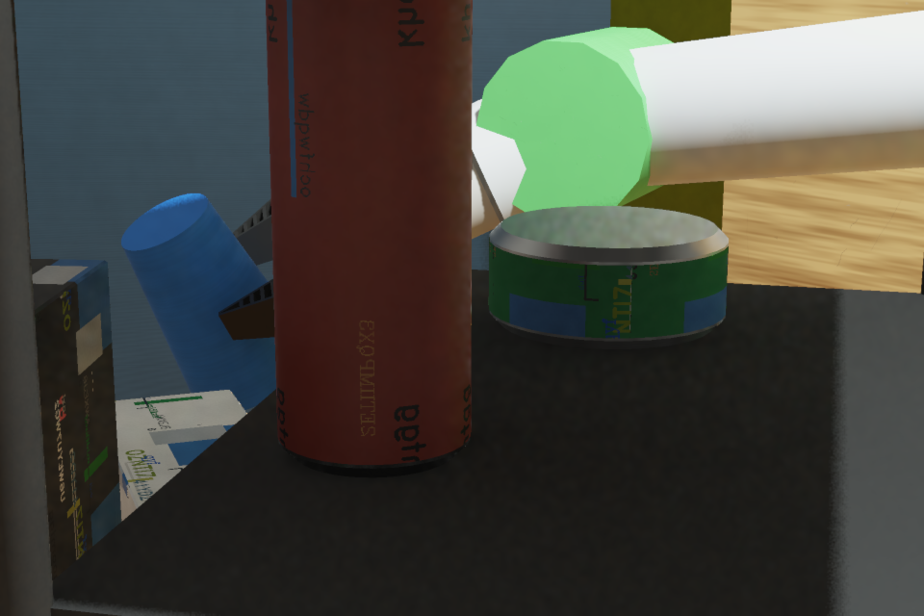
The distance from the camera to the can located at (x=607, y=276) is 0.532 m.
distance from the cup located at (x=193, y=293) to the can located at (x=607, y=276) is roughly 0.409 m
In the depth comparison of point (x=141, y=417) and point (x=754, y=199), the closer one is point (x=141, y=417).
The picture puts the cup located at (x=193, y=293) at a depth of 0.890 m.
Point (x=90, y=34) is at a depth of 2.703 m.
